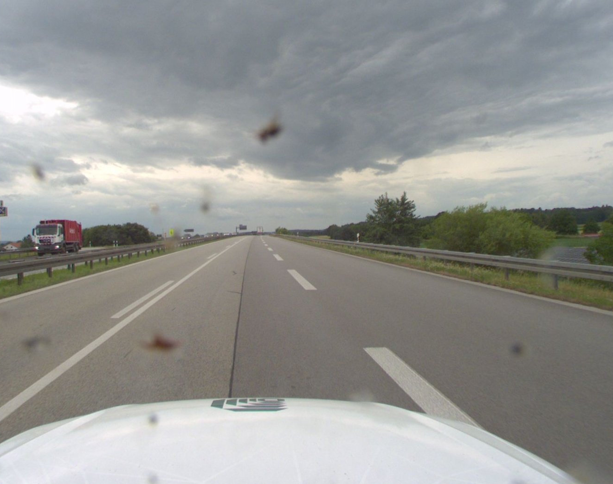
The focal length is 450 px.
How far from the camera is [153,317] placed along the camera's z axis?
7.52 m

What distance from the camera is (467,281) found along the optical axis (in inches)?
529

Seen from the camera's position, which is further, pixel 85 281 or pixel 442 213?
pixel 442 213

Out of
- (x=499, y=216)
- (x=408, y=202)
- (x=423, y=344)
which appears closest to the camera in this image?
(x=423, y=344)

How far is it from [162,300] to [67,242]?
3931 centimetres

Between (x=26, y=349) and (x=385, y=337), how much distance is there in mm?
4759

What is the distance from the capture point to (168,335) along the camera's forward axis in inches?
248

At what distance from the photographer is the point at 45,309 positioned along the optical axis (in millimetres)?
8021

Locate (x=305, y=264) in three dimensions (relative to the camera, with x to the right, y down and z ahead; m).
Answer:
(-0.20, 0.95, 20.18)

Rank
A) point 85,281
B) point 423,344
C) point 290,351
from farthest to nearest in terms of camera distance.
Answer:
point 85,281 → point 423,344 → point 290,351

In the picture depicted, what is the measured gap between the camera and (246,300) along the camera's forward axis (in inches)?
378

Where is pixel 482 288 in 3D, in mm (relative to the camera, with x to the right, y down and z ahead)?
(4161, 1110, 11715)

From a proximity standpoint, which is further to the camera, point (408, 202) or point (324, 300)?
point (408, 202)

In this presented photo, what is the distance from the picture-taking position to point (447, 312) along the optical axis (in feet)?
28.0

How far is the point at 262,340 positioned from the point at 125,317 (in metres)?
2.88

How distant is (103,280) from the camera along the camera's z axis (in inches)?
516

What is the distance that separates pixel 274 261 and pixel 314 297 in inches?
455

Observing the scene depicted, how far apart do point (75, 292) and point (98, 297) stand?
148cm

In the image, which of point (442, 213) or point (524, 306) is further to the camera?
point (442, 213)

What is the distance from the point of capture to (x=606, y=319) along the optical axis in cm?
810

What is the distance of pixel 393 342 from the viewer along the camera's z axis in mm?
6230

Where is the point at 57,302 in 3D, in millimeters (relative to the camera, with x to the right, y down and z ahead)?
(-5296, 1278, 8914)

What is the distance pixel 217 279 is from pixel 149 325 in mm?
6959
